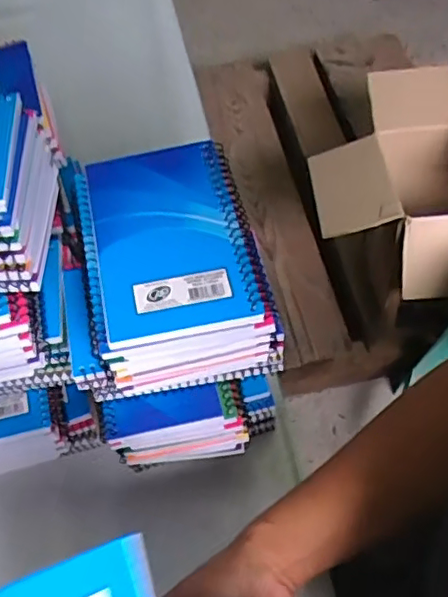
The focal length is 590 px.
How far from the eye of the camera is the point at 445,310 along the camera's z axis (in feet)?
3.632

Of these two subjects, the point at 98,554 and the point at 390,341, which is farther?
the point at 390,341

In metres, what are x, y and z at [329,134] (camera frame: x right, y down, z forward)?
(0.271, -0.414, 1.583)

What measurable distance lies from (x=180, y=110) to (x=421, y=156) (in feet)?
1.804

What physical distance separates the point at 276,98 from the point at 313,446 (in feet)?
3.276

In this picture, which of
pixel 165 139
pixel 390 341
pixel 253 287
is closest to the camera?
pixel 253 287

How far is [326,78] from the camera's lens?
1794 mm

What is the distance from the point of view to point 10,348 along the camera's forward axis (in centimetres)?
33.9

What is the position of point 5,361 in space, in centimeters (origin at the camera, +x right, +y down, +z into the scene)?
(-12.9, 3.8, 34.7)

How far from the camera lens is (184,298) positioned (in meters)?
0.310

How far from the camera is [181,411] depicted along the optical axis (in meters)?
0.397

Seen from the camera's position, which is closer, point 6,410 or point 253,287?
point 253,287

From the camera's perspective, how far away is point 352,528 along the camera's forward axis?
334 millimetres

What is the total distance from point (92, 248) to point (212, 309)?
0.082 meters

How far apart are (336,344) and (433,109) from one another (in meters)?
0.498

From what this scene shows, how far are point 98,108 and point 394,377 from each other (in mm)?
858

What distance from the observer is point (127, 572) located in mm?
216

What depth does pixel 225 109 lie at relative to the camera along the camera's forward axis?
5.387 ft

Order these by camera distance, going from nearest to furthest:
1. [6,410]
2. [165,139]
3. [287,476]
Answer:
[6,410] < [287,476] < [165,139]

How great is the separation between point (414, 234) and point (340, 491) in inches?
29.55

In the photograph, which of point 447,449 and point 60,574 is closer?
point 60,574

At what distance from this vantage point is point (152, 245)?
330 mm

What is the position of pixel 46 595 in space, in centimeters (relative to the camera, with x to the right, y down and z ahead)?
(-6.2, 10.3, 19.5)
